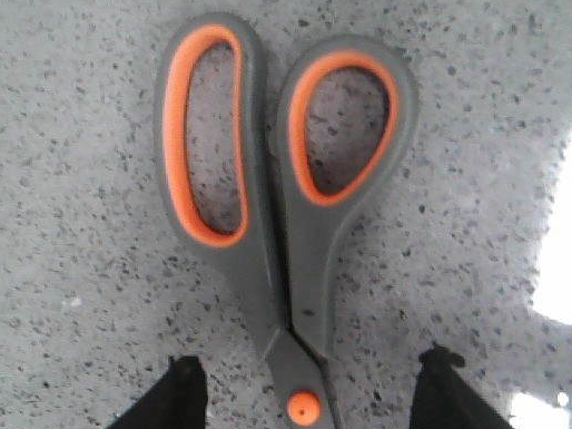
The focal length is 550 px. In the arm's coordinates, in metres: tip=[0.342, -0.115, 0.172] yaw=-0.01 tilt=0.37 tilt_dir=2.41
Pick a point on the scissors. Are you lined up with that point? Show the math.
Scissors: pixel (286, 303)
Spot straight below the gripper: (355, 330)
Error right in the picture ≈ -0.021 m
Error up in the picture ≈ 0.008 m
Picture right, in the arm's axes = (cos(yaw), sin(yaw)) = (cos(-0.01), sin(-0.01)) = (1.000, -0.010)
Picture up, in the arm's axes = (-sin(yaw), cos(yaw)) = (0.010, 1.000)
Move = error right × picture right + error up × picture up = -0.021 × (1.000, -0.010) + 0.008 × (0.010, 1.000) = (-0.021, 0.008) m
Target = tip + move = (0.342, -0.115) + (-0.021, 0.008) = (0.321, -0.107) m
Length of the move = √((-0.021)² + 0.008²) = 0.022 m
Lined up (within 0.02 m)? 0.022 ≥ 0.02, so no
